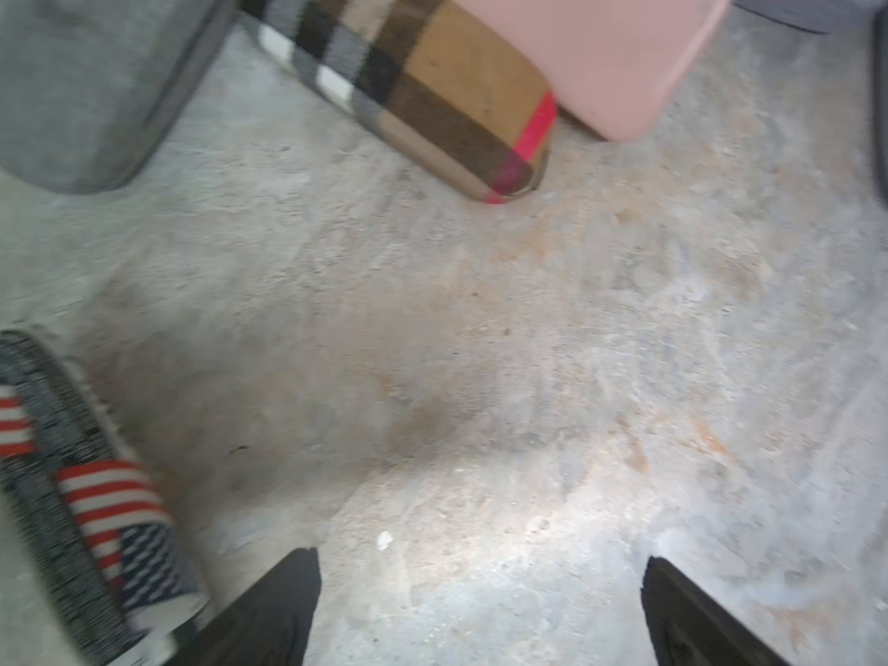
[request] In the camera's picture, would you move the gripper up or down to point at the plaid case at x=408, y=63?
[reply] Up.
[request] How far to go forward till I'm level with the pink case at x=615, y=51? (in cm)
[reply] ~15.8 centimeters.
[request] How far forward is the plaid case at x=408, y=63, measured from the fingertips along where the gripper points? (in cm)
[reply] ~13.8 centimeters.
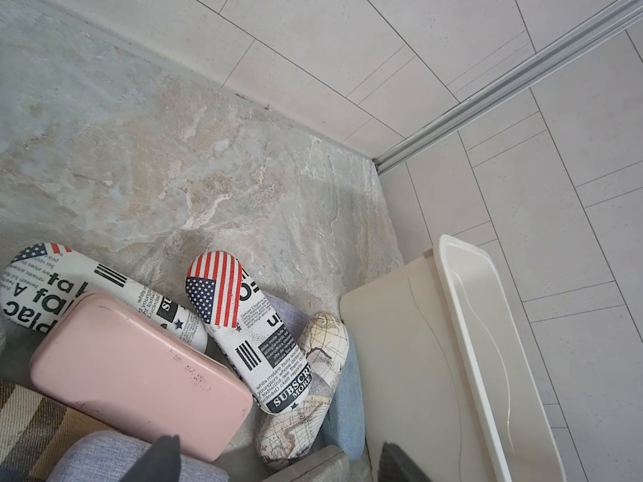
[request] How far to go forward till I'm level with the pink case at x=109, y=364? (in cm)
[reply] ~10.7 centimeters.
